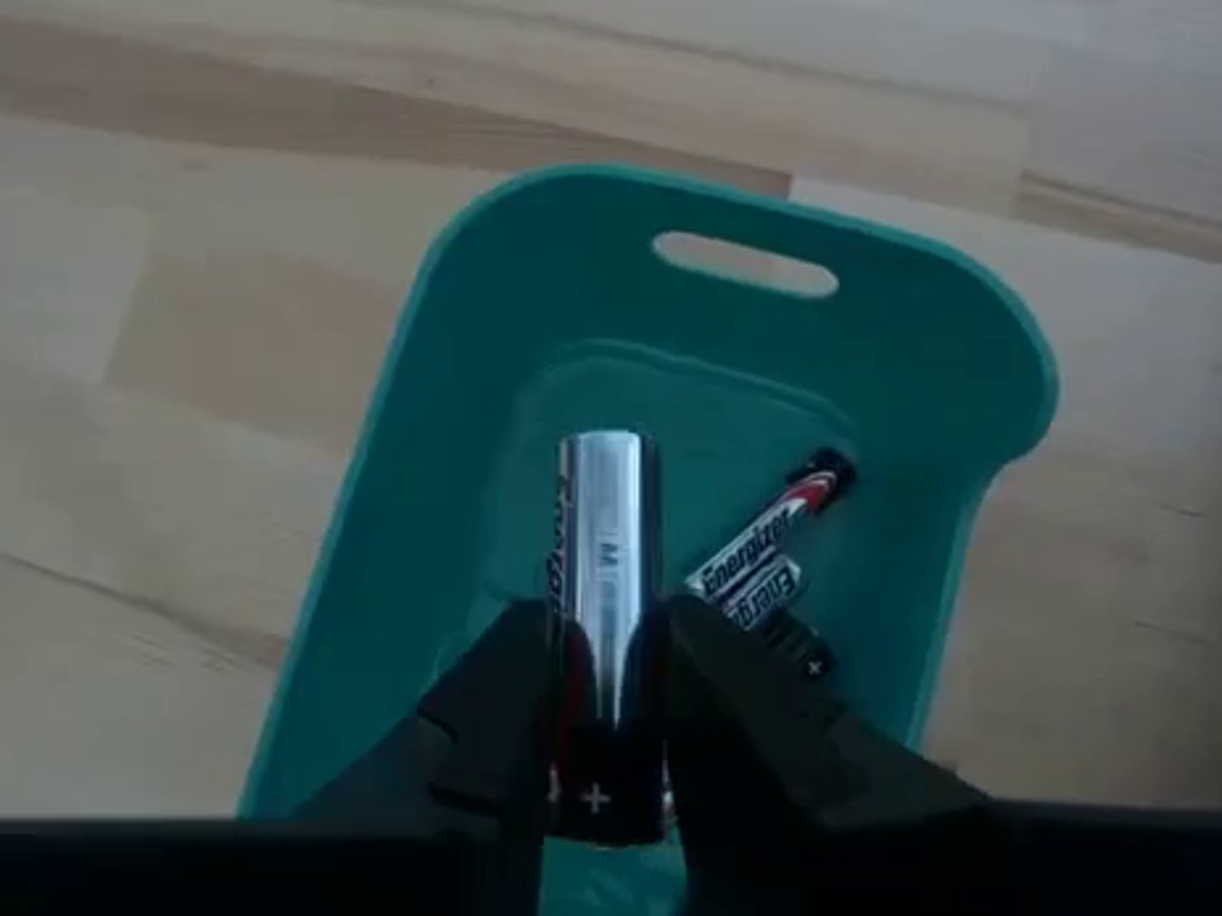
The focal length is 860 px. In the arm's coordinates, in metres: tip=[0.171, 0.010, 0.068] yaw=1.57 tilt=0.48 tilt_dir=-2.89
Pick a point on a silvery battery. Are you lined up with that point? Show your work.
Silvery battery: pixel (600, 595)
Spot straight below the gripper: (591, 626)
Error right in the picture: about 0.001 m
Error up in the picture: about 0.004 m
Picture right, in the arm's axes = (cos(yaw), sin(yaw)) = (cos(1.57), sin(1.57)) = (0.001, 1.000)
Picture up, in the arm's axes = (-sin(yaw), cos(yaw)) = (-1.000, 0.001)
Move = error right * picture right + error up * picture up = 0.001 * (0.001, 1.000) + 0.004 * (-1.000, 0.001) = (-0.004, 0.001) m
Target = tip + move = (0.171, 0.010) + (-0.004, 0.001) = (0.167, 0.011) m
Distance to move = sqrt((-0.004)^2 + 0.001^2) = 0.004 m
Lined up (within 0.02 m)? 0.004 < 0.02, so yes
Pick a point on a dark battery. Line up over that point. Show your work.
Dark battery: pixel (766, 550)
Spot straight below the gripper: (591, 626)
Error right in the picture: about 0.033 m
Error up in the picture: about 0.012 m
Picture right, in the arm's axes = (cos(yaw), sin(yaw)) = (cos(1.57), sin(1.57)) = (0.001, 1.000)
Picture up, in the arm's axes = (-sin(yaw), cos(yaw)) = (-1.000, 0.001)
Move = error right * picture right + error up * picture up = 0.033 * (0.001, 1.000) + 0.012 * (-1.000, 0.001) = (-0.012, 0.033) m
Target = tip + move = (0.171, 0.010) + (-0.012, 0.033) = (0.159, 0.043) m
Distance to move = sqrt((-0.012)^2 + 0.033^2) = 0.035 m
Lined up to begin with (within 0.02 m)? 0.035 >= 0.02, so no
